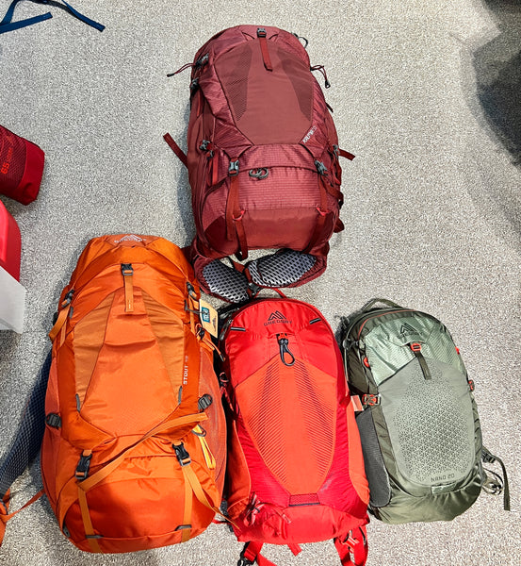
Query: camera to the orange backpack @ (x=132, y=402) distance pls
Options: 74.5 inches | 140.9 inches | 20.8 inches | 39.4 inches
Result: 39.4 inches
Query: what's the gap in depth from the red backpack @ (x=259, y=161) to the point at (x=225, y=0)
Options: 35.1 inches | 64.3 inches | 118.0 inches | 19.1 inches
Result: 19.1 inches
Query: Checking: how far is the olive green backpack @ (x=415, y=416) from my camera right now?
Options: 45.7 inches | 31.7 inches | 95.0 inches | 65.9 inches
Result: 45.7 inches
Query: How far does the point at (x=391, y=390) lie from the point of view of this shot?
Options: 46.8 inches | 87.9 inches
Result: 46.8 inches
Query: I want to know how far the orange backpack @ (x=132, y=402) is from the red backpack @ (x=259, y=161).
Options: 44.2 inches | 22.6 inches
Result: 22.6 inches
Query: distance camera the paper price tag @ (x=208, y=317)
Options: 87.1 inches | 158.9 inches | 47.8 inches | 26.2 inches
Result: 47.8 inches
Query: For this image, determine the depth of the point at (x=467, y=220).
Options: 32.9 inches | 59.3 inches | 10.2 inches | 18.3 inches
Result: 59.3 inches
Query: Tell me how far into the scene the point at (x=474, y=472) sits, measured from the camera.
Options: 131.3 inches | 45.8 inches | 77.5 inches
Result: 45.8 inches
